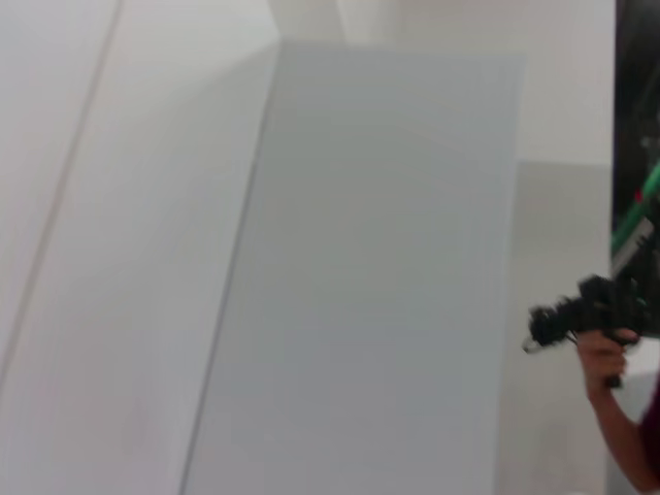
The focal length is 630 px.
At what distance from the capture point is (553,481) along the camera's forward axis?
1739mm

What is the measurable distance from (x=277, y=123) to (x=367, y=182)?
17.0cm

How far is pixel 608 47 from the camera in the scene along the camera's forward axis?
2194 mm

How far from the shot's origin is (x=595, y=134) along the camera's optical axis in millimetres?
2084

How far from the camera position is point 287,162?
940 mm

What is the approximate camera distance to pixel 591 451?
5.734 ft

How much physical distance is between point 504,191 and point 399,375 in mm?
306

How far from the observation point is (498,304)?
0.846 meters

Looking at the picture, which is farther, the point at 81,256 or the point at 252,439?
the point at 252,439

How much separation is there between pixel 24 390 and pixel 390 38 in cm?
211.3

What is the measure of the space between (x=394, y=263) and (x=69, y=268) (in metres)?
0.461

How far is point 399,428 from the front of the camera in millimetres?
803

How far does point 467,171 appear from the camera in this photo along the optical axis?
91.6cm

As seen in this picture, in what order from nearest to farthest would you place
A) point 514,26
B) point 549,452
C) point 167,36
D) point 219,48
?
point 167,36, point 219,48, point 549,452, point 514,26

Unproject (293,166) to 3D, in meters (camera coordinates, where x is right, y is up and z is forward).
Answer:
(-0.044, 0.125, 0.937)

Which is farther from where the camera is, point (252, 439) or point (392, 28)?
point (392, 28)

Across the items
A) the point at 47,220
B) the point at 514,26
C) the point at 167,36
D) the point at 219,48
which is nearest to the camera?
the point at 47,220

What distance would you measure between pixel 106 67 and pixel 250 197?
14.88 inches

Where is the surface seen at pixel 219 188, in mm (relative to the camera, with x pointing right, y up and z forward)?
(-136, 82, 825)

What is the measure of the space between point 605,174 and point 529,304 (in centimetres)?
50.2

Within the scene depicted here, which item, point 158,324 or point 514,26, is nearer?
point 158,324

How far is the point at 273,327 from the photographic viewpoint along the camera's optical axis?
2.815ft

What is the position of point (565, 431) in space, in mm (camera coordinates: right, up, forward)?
(679, -509, 1777)
